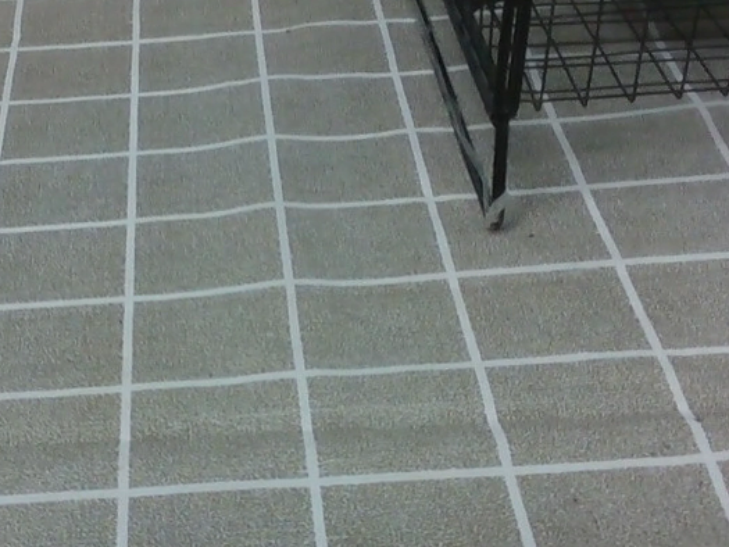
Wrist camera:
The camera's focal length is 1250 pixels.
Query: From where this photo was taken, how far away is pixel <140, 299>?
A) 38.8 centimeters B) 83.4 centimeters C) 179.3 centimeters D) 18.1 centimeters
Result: A
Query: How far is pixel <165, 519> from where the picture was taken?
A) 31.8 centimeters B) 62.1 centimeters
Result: A
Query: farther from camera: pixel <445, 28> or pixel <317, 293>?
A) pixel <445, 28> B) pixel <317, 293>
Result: A
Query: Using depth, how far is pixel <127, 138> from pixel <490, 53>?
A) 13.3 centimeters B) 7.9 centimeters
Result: A
